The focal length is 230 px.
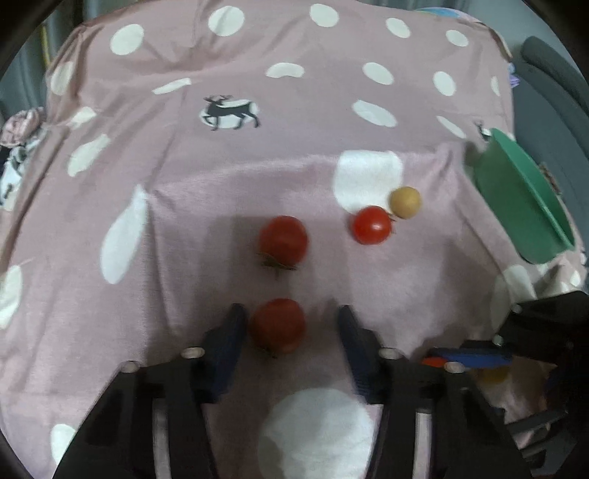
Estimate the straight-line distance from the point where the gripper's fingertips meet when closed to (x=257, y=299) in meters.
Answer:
0.021

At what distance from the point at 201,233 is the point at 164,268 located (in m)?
0.034

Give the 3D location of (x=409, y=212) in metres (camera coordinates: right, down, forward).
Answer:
(0.094, -0.031, 0.163)

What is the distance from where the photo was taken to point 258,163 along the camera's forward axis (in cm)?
14.3

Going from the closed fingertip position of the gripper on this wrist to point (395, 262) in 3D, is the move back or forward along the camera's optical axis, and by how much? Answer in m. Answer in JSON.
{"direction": "forward", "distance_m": 0.021}

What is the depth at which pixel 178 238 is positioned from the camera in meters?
0.123

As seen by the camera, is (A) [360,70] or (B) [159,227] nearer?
(B) [159,227]

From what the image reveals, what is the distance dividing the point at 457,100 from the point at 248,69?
0.493 meters

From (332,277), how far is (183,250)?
0.093 meters

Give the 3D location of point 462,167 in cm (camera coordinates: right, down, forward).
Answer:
(21.7, -10.6, 21.2)

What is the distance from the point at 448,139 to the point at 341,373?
0.376m

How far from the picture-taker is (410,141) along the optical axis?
0.242 m

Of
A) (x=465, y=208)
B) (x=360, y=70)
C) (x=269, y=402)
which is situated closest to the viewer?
(x=269, y=402)

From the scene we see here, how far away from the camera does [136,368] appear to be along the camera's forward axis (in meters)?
0.063

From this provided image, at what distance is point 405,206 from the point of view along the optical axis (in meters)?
0.161

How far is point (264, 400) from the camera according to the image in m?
0.100

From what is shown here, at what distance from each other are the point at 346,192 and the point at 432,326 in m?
0.117

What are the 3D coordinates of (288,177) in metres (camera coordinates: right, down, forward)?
(-0.002, -0.050, 0.149)

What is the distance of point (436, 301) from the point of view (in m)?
0.138

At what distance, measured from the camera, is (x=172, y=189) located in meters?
0.127

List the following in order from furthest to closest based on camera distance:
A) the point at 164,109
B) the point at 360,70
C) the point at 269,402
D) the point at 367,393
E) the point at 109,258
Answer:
the point at 360,70 > the point at 164,109 > the point at 109,258 > the point at 269,402 > the point at 367,393

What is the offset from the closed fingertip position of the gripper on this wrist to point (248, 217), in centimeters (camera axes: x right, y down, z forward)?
(-2.8, -5.7, 1.4)

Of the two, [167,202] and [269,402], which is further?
[167,202]

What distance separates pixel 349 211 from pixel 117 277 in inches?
6.82

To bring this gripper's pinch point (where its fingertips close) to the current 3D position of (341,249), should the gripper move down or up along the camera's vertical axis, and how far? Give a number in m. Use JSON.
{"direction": "up", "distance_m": 0.036}

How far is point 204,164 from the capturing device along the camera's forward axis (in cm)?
16.5

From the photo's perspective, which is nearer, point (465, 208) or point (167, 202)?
point (167, 202)
